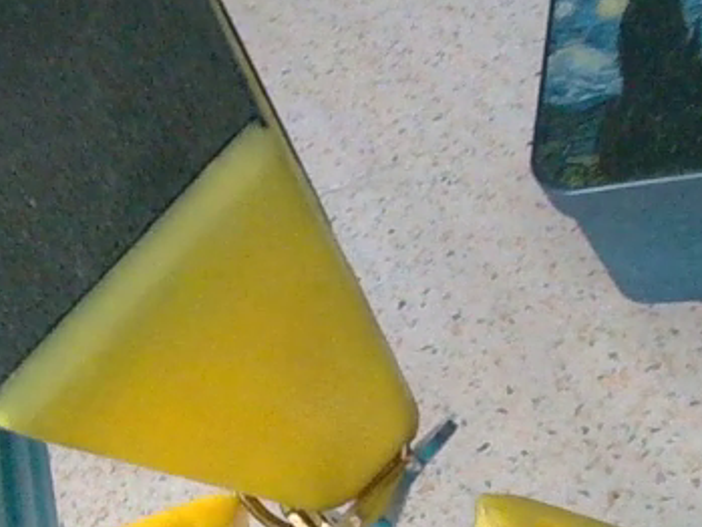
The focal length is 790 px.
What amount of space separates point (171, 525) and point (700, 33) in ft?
0.644

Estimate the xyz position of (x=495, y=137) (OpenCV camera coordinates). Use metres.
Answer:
(0.063, -0.055, 0.341)

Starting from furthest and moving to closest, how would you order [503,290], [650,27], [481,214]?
1. [481,214]
2. [503,290]
3. [650,27]

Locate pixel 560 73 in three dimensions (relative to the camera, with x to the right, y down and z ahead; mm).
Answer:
(63, -57, 235)

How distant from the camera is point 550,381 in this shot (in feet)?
0.888

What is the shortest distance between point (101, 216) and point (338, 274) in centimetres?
2.2

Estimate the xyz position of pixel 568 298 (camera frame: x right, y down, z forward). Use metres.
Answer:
(0.078, 0.012, 0.282)

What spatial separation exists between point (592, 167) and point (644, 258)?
43mm

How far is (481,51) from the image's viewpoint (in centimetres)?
37.4

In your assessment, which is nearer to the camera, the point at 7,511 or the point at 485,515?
the point at 485,515

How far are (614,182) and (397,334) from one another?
132mm

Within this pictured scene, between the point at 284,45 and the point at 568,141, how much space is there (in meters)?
0.290

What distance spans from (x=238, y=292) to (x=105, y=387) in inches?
0.55

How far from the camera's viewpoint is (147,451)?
0.072 meters

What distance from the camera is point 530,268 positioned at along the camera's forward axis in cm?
29.8

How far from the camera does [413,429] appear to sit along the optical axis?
88 mm

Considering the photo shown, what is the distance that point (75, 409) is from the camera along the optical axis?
0.222 feet

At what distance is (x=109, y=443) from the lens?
70 millimetres

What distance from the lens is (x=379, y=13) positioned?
0.435m

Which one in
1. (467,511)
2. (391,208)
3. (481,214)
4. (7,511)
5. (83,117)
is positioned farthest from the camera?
(7,511)

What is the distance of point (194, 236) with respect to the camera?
67mm

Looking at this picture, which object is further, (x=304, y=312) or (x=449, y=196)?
(x=449, y=196)

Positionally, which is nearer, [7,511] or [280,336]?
[280,336]
